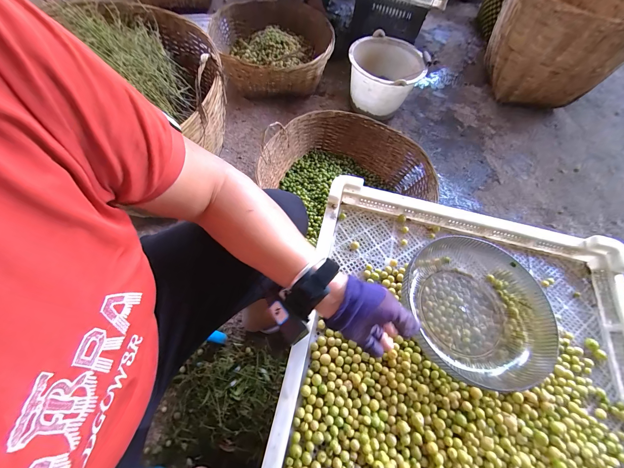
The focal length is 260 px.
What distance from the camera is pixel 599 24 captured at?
848mm

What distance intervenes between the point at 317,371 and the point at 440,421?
202 millimetres

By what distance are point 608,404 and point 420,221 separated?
420 millimetres

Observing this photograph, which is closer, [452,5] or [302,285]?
[302,285]

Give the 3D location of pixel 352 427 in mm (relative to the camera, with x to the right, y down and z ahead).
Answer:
(61, 288, 392)

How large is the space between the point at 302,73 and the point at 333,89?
31.1 cm

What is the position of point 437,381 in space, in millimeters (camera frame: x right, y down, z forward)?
(203, 239, 426)

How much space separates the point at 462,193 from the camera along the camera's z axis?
102.9 cm

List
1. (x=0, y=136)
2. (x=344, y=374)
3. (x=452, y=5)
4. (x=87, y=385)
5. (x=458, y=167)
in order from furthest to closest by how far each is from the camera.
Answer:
(x=452, y=5) → (x=458, y=167) → (x=344, y=374) → (x=87, y=385) → (x=0, y=136)

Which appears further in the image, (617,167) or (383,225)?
(617,167)

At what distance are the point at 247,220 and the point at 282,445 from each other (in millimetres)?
305

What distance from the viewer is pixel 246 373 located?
0.67m

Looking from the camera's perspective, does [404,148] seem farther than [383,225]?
Yes

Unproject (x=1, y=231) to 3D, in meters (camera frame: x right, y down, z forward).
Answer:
(-0.179, -0.001, 0.152)

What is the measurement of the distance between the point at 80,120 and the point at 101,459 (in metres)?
0.28

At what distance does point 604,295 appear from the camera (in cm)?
51.5

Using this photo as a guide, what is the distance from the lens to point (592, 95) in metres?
1.30

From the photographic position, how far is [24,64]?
0.505 feet

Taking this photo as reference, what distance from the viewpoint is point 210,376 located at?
650 mm

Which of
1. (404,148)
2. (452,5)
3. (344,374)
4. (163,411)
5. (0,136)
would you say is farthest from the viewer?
(452,5)

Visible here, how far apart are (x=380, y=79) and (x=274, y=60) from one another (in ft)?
1.52

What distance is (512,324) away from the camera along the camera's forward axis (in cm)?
47.9

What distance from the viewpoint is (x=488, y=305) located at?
1.594ft
